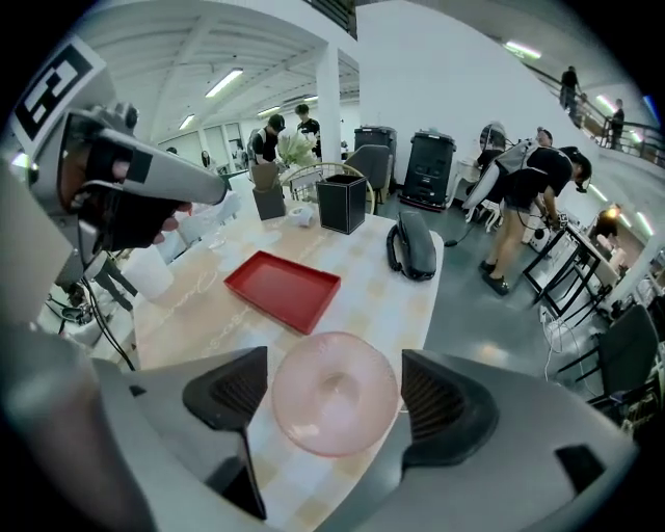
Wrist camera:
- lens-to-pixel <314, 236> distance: 37.4 centimeters
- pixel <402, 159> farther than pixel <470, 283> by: 109.1 centimeters
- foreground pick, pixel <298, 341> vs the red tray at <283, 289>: pixel <298, 341>
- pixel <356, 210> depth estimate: 35.0 centimeters
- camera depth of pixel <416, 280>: 24.8 centimeters
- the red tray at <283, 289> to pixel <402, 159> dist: 293.3 centimeters
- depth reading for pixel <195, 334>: 20.1 centimeters
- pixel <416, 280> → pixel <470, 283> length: 128.2 centimeters
